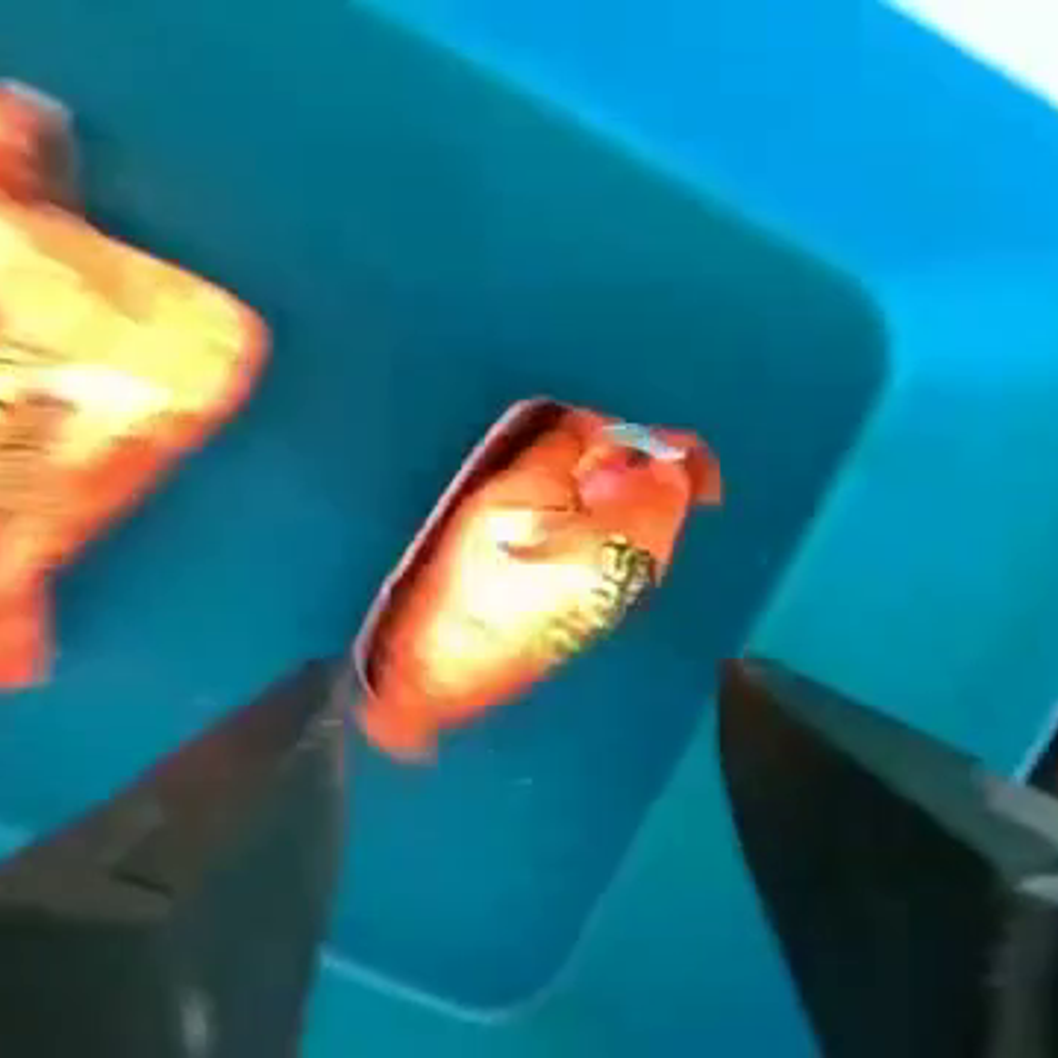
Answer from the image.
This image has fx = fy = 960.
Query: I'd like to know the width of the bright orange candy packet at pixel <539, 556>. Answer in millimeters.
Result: 36mm
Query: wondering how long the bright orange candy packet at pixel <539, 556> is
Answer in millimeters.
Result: 74mm
